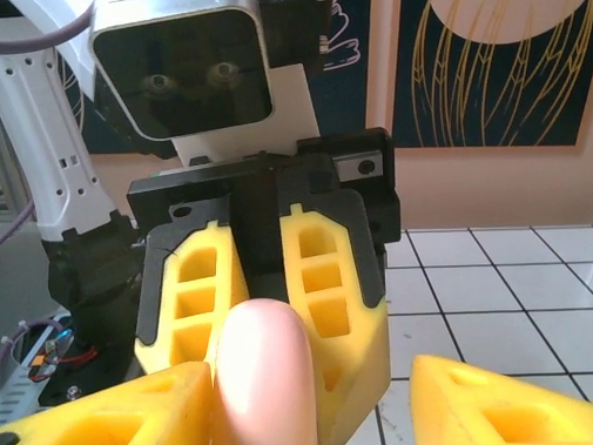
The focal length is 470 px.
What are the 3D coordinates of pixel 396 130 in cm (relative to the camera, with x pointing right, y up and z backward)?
(16.1, 14.8, -74.4)

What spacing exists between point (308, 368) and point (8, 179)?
2.658ft

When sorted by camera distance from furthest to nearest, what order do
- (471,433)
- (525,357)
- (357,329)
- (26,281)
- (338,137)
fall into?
(26,281), (525,357), (338,137), (357,329), (471,433)

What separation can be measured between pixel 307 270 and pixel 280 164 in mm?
45

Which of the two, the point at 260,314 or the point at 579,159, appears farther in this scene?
the point at 579,159

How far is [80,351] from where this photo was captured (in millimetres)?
492

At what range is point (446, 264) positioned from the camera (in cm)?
64.7

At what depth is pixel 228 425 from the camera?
0.082 meters

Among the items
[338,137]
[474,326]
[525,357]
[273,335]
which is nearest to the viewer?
[273,335]

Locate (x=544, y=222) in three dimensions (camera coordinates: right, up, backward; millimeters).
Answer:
(441, 0, -817)

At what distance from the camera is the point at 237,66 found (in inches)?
4.72

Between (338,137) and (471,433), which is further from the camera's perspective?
(338,137)

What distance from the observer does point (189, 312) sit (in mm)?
130

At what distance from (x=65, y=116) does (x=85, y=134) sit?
1.153 feet

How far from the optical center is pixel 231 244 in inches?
5.33

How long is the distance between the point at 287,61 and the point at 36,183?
14.36 inches

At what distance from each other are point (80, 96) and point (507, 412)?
2.500 ft

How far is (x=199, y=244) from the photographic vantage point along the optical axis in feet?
0.447

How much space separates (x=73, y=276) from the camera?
44.3 centimetres

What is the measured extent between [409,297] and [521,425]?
529 mm

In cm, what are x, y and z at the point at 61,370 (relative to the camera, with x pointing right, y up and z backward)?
(-23.7, -14.9, -47.0)

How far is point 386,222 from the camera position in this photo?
175 millimetres

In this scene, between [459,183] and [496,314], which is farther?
[459,183]
